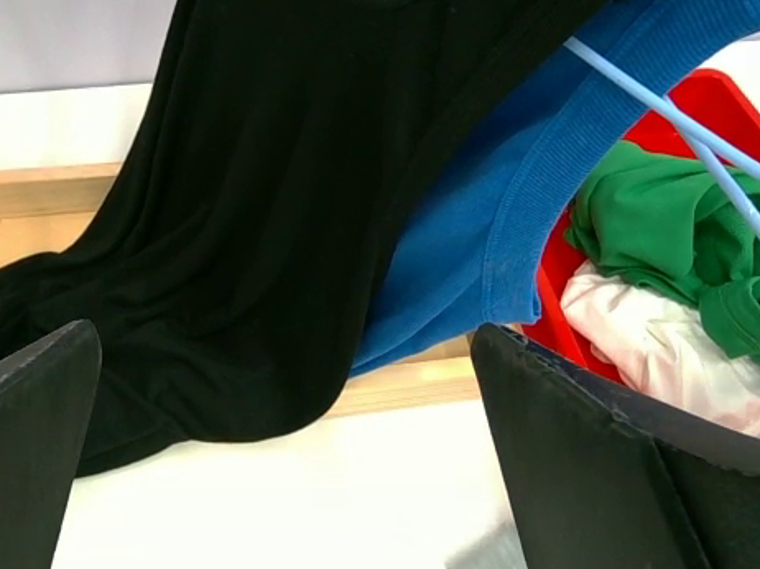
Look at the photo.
Q: How long is a straight line from the fingertips to the white garment at pixel (644, 333)? A rough figure will do.
A: Approx. 449 mm
